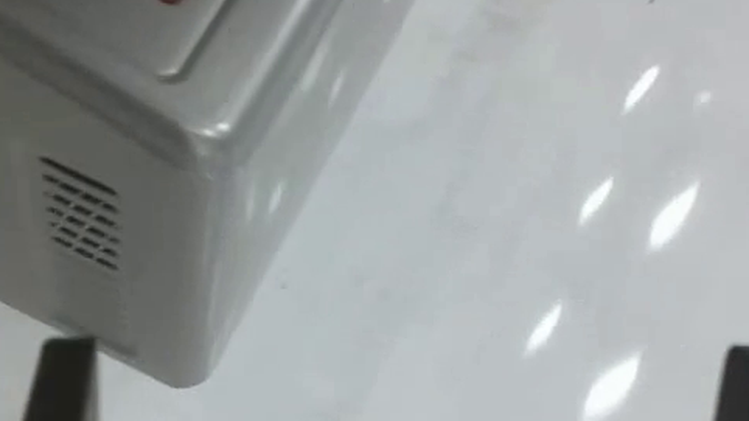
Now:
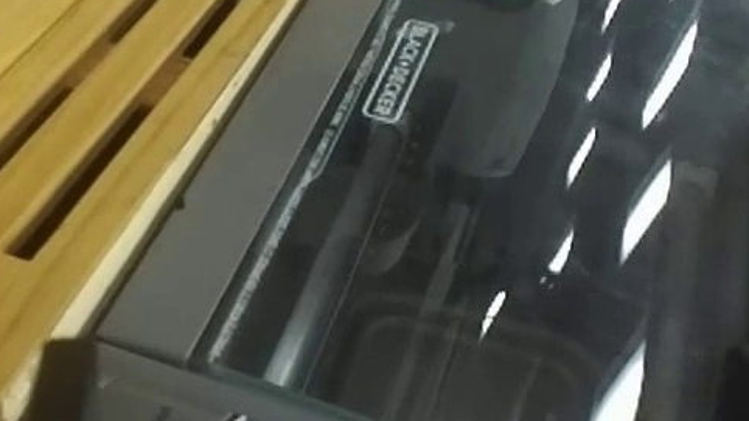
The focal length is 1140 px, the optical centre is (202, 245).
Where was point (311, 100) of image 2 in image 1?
out of view
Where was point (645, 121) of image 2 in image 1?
out of view
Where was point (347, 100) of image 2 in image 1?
out of view
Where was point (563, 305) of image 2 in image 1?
out of view
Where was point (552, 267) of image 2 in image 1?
out of view
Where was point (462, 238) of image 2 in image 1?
out of view
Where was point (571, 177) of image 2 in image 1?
out of view
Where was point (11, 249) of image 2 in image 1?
out of view
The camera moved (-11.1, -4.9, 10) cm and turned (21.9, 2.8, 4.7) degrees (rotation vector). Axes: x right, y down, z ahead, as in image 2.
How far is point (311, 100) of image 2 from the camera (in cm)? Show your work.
Same point in image 1: out of view, so can't triangulate
Depth by eye: about 34.8 cm
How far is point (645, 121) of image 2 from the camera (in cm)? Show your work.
Same point in image 1: out of view, so can't triangulate
Depth by eye: about 36.7 cm
